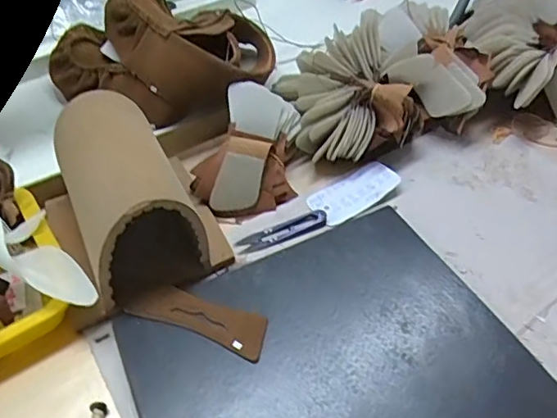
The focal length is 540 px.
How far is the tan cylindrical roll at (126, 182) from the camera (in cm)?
53.8
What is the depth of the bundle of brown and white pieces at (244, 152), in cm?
61.4
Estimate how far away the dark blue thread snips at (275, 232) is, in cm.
57.7
